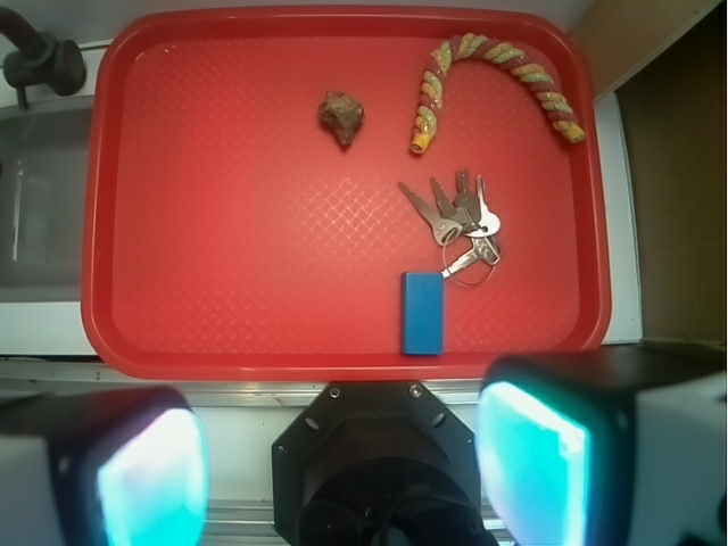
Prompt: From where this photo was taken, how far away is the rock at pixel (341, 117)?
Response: 27.5 centimeters

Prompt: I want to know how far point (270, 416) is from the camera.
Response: 29.3 centimeters

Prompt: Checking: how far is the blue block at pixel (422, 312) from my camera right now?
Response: 28.1 centimeters

